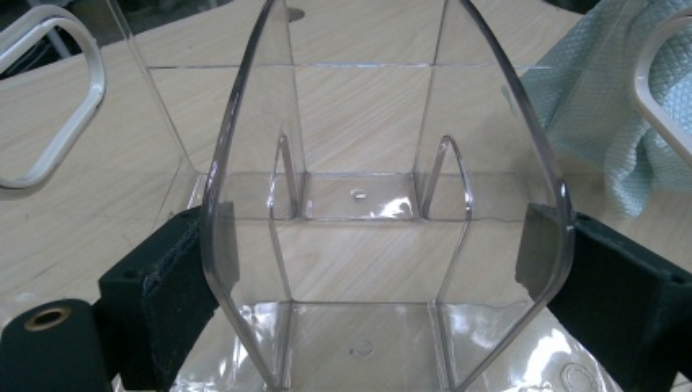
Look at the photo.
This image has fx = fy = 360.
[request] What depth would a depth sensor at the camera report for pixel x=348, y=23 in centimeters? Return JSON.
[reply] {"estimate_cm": 41.9}
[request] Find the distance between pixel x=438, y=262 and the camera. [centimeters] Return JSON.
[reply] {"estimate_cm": 21.1}
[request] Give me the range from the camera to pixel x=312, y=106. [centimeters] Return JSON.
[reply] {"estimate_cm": 31.2}
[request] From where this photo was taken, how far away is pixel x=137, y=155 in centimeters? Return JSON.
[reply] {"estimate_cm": 27.2}
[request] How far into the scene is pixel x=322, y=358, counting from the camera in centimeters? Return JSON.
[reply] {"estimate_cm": 17.7}
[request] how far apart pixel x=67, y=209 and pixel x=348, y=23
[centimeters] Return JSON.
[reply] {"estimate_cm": 33.9}
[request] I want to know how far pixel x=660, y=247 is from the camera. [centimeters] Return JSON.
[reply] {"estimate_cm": 21.5}
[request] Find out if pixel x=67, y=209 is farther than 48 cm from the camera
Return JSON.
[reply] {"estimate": false}
